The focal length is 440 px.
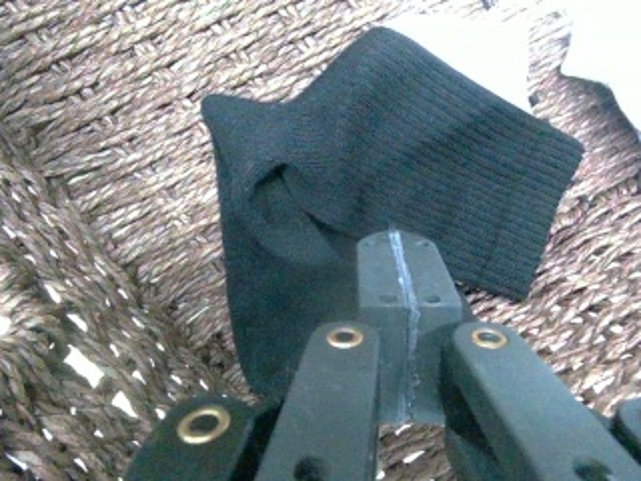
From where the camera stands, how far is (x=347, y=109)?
149 mm

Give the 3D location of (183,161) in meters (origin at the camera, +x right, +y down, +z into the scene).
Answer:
(-0.055, -0.032, 0.181)

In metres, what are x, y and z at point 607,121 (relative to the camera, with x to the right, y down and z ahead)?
(0.129, -0.054, 0.185)

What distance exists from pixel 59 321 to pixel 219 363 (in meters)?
0.082

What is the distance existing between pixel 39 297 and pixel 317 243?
85mm

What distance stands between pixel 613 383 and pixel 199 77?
17.2cm

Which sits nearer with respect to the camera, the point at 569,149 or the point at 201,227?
the point at 569,149

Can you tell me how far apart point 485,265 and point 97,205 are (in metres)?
0.157

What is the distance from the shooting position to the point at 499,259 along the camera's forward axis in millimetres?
162

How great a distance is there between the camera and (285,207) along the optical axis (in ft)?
0.515

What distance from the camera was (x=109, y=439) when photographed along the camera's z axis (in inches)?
4.76

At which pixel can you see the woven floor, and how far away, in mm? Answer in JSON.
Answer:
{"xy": [49, 181], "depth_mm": 177}

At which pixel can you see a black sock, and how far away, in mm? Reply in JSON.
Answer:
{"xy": [427, 151], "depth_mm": 159}

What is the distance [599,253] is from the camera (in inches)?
6.11

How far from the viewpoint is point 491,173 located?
162 mm

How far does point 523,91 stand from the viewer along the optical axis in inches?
6.81

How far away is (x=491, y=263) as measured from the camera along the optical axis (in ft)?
0.533

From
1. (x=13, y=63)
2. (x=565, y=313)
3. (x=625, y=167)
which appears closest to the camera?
(x=565, y=313)

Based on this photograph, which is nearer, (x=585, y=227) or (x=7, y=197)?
(x=7, y=197)
